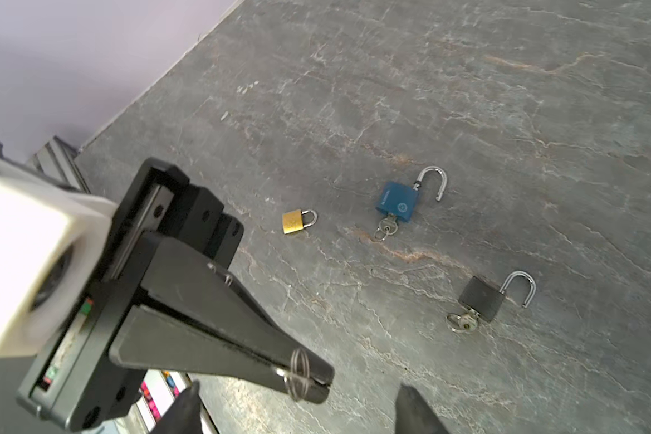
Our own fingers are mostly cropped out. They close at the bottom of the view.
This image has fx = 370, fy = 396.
> Estimate the left/right move needed to align the gripper with the blue padlock at x=396, y=203. (in centimeters) Answer in a sentence.
It comes to 11.5 centimetres right.
> how far do I still have to push forward to be even with the small brass padlock at x=296, y=224
(in centimeters) Tell me briefly.
32.5 centimetres more.
> How far does the small brass padlock at x=296, y=224 sit to either side of the jaws, in centimeters? Tell me briefly.
0.4 centimetres right, more or less.
